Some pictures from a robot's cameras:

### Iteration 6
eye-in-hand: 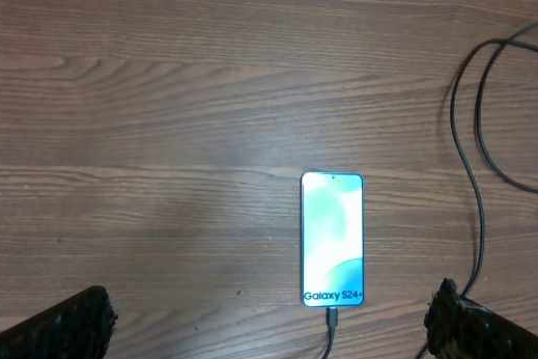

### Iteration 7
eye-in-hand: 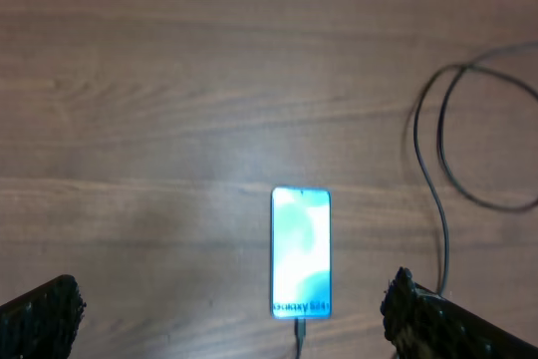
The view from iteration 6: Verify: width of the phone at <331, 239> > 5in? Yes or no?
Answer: no
